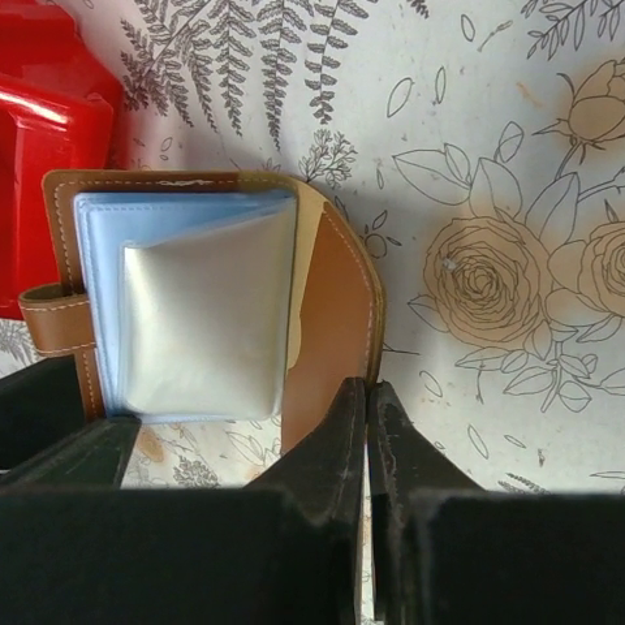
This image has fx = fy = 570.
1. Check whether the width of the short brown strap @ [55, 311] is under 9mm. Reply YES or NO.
NO
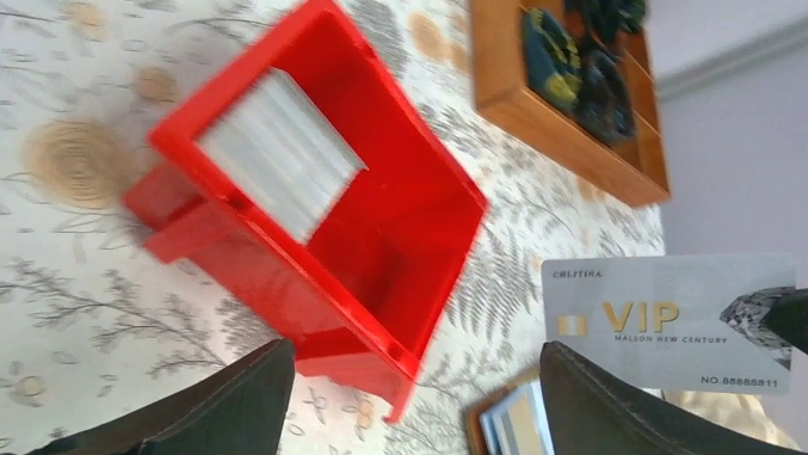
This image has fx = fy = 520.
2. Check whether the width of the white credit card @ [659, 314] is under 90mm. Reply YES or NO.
YES
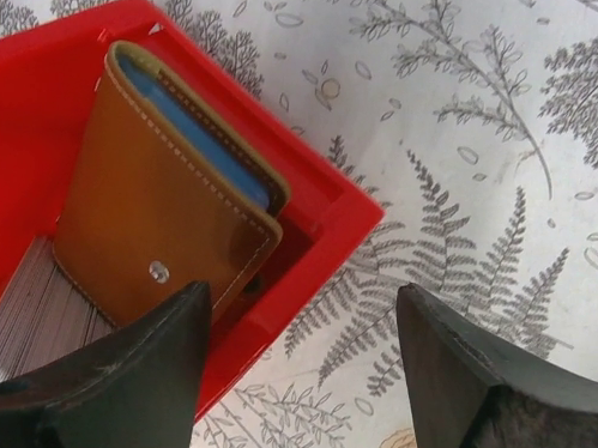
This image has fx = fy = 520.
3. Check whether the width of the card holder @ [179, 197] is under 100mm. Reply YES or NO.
YES
